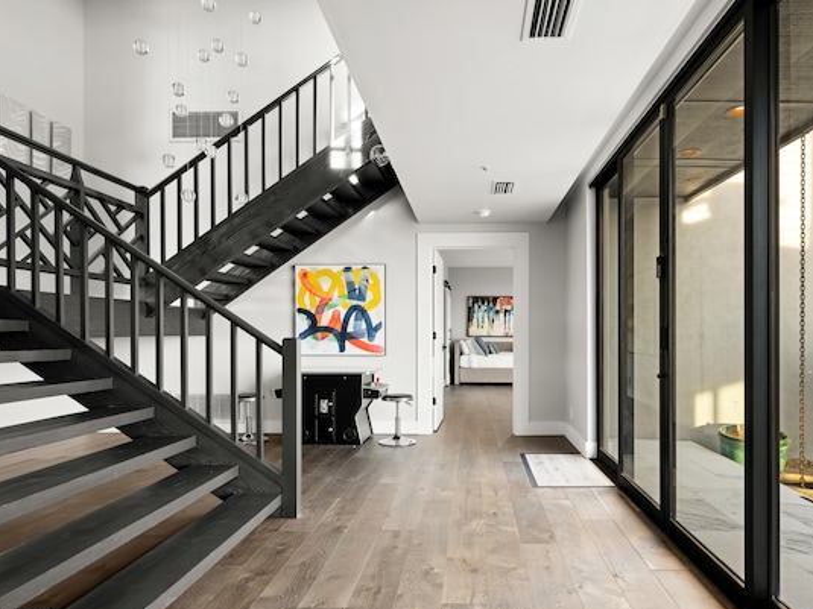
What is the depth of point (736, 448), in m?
2.646
